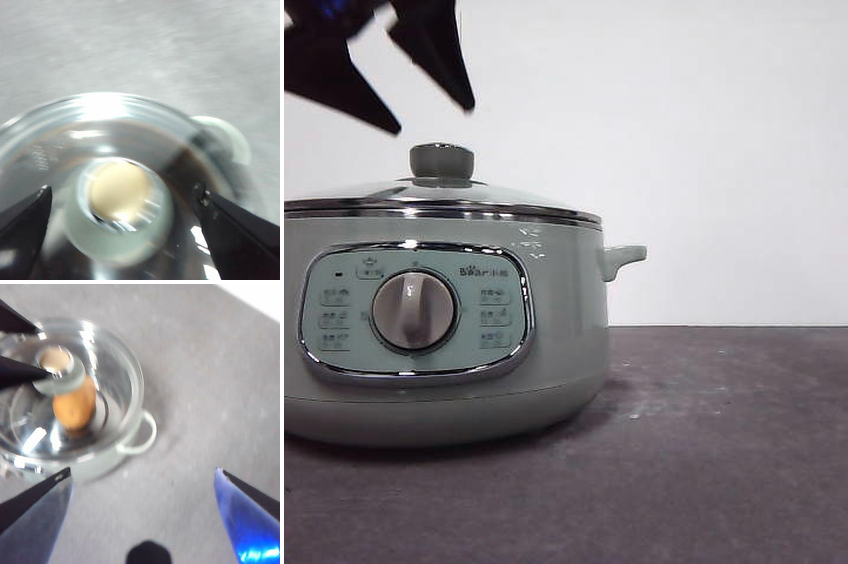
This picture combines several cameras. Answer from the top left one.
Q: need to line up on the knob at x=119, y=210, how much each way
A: Left: 0.2cm, down: 1.7cm
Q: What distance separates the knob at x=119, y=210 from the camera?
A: 14.9cm
